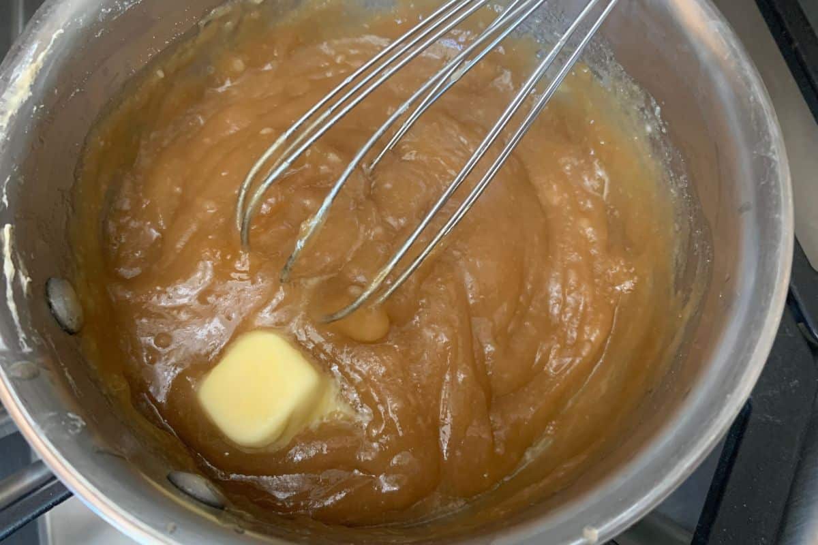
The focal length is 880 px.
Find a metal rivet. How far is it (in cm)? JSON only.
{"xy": [197, 488], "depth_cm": 18.4}
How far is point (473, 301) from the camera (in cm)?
22.6
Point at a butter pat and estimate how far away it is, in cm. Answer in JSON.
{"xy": [265, 392], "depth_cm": 20.0}
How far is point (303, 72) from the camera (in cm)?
24.9
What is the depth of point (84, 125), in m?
0.209
